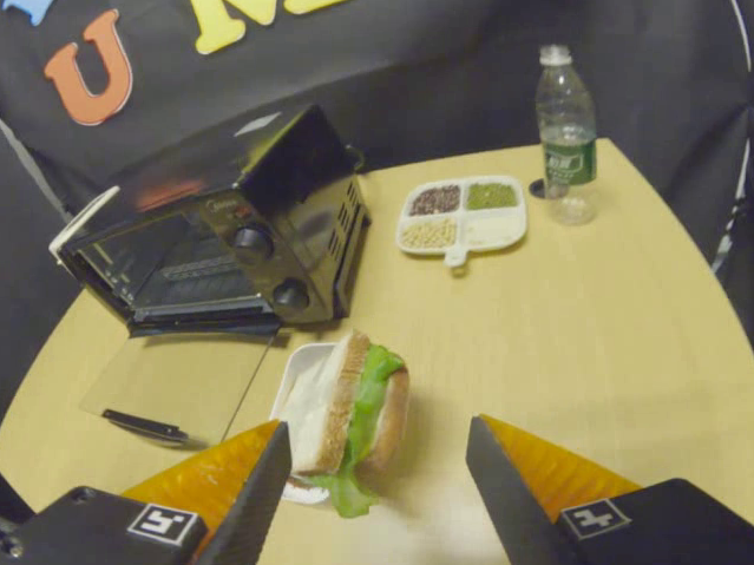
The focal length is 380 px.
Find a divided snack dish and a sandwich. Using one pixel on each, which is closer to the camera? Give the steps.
Divided snack dish: pixel (466, 230), depth ≈ 42.8 cm
Sandwich: pixel (366, 395), depth ≈ 18.9 cm
Comparison: 18.9 < 42.8
Closer to the camera: sandwich
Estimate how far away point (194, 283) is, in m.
0.527
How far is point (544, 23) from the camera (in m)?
0.431
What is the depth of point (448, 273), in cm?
40.6
